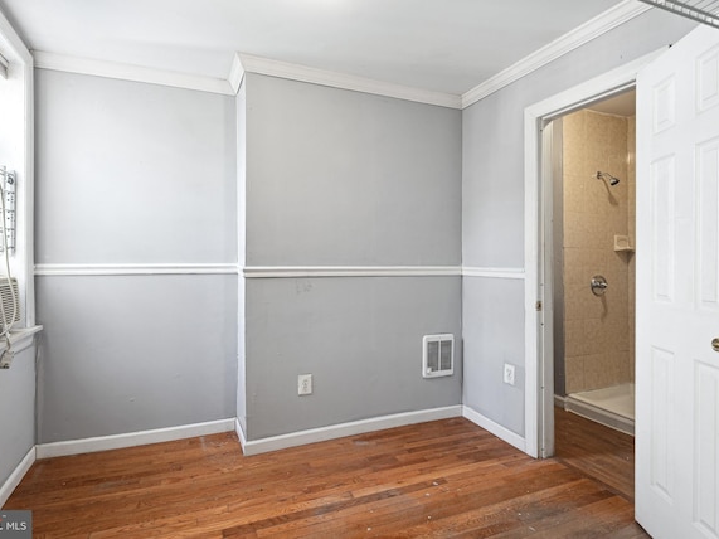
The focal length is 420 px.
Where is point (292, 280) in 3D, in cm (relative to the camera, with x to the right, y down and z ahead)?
(-41, 7, 256)

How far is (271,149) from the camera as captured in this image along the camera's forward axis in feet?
8.16

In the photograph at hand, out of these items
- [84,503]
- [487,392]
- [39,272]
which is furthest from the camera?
[487,392]

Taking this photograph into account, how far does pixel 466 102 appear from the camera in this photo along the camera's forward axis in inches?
118

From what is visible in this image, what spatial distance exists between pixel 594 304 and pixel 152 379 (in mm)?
3360

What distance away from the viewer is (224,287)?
272 cm

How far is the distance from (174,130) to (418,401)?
2.40 m

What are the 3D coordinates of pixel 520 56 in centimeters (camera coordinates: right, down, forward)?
(93, -123, 245)

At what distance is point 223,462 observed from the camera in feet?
7.65

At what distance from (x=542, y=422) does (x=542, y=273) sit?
866 mm

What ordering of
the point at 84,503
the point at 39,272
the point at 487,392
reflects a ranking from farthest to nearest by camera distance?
1. the point at 487,392
2. the point at 39,272
3. the point at 84,503

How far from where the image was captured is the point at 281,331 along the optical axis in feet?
8.31

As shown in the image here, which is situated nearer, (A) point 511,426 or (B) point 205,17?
(B) point 205,17

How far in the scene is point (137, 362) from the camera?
2.51 m

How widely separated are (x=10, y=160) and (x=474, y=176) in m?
2.75

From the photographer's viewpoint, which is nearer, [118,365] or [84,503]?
[84,503]

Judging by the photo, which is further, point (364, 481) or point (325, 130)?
point (325, 130)

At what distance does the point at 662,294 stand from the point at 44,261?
10.0 ft

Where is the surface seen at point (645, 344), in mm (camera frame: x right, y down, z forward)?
(1200, 315, 1797)

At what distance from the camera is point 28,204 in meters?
2.20

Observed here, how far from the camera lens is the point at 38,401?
7.61ft

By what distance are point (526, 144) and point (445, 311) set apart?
1225 mm

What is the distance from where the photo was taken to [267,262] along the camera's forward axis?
97.9 inches
